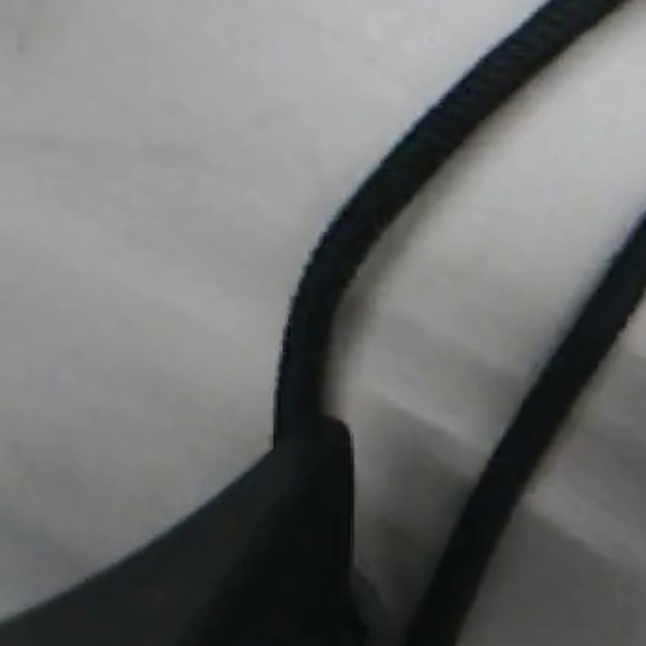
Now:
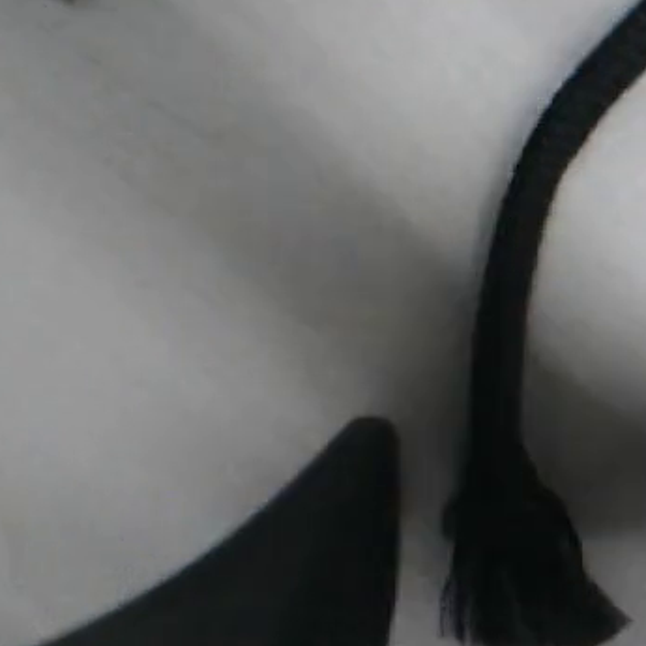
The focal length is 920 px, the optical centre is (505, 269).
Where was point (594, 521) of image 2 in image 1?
out of view
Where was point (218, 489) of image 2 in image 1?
out of view
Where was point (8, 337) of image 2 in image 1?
out of view
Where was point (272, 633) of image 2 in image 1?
on the gripper
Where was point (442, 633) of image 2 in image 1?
out of view
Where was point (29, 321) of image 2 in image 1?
out of view
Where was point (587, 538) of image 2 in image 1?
out of view
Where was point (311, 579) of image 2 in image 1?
on the gripper
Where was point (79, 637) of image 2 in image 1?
on the gripper
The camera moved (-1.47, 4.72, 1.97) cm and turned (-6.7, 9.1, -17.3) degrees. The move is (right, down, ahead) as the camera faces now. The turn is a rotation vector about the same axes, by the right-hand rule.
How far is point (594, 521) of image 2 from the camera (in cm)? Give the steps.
In image 1: out of view, so can't triangulate
Depth by eye ≈ 13.7 cm
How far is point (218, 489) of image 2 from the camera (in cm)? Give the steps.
In image 1: out of view, so can't triangulate
Depth by eye ≈ 13.7 cm
